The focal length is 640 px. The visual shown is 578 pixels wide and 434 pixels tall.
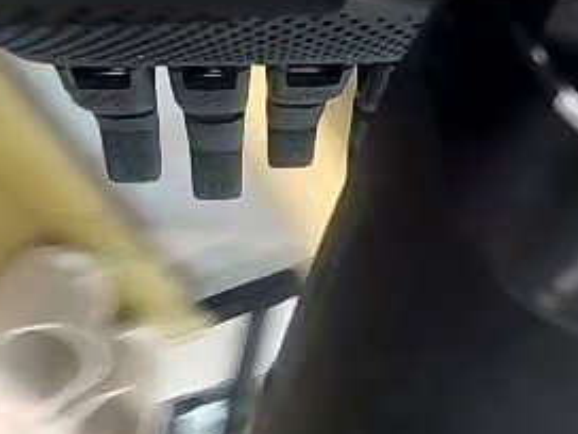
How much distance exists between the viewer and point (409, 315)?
0.063 meters

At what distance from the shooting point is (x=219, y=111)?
0.146 meters

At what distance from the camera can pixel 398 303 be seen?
64 mm

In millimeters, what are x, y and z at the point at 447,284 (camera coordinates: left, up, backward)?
(-14, -6, -60)

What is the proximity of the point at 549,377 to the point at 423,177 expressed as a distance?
2.0 cm

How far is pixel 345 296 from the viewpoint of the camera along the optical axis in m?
0.070

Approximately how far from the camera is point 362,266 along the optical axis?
0.068m

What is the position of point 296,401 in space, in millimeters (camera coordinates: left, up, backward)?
(-1, -21, -79)

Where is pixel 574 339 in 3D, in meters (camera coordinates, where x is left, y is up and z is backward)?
(-0.024, -0.010, -0.056)

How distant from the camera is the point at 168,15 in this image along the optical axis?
70mm

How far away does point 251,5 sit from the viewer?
0.064 meters

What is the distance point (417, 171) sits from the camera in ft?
0.199

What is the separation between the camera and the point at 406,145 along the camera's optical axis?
62 millimetres
